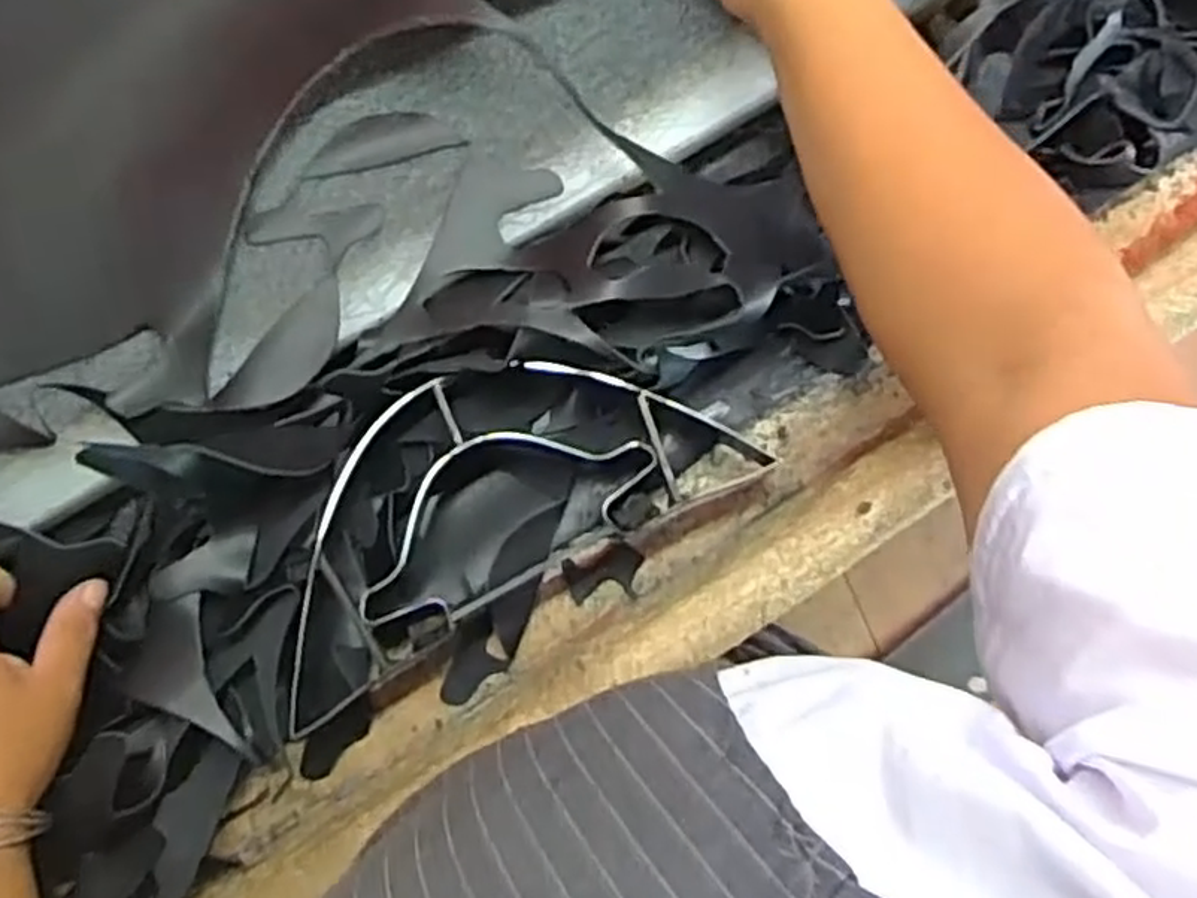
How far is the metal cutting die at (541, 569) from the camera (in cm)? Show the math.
Edge pixels: (290, 738), (775, 456)
Physical size ≈ 27.7 cm
Size in pixels = √((775 − 290)² + (738 − 456)²) = 561 px
Focal length ≈ 980 px
Distance from the camera = focal length × physical size / size in pixels = 980 × 27.7 / 561 = 48.4 cm
